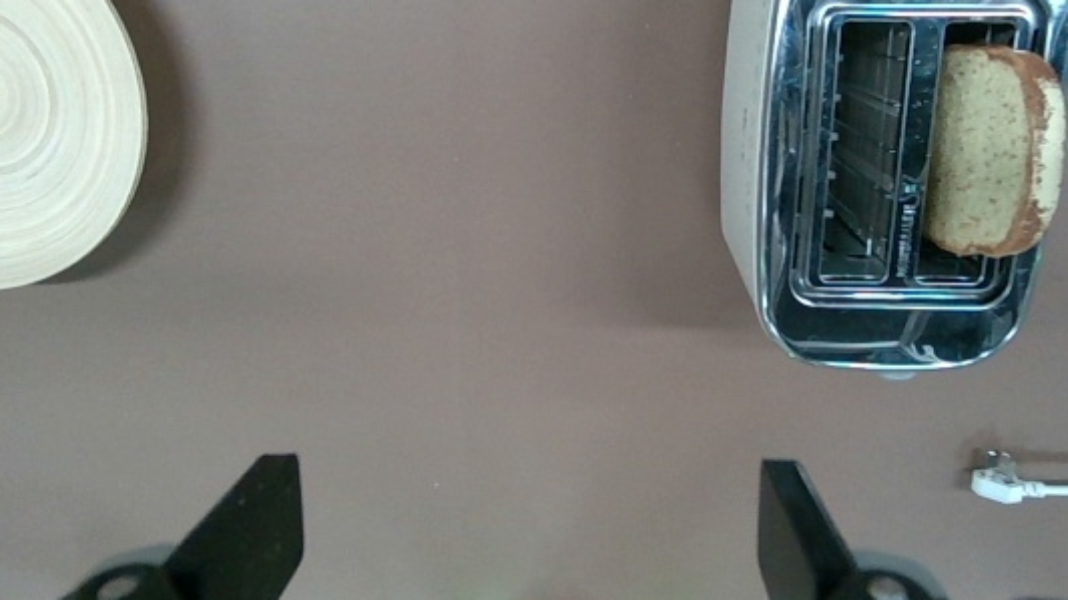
Q: How long does the bread @ (996, 155) measure from end to end? Give it in cm.
A: That's around 9.9 centimeters.
Q: Edge to edge, how wide is the bread @ (996, 155)? Give it in cm.
A: roughly 6.5 centimeters
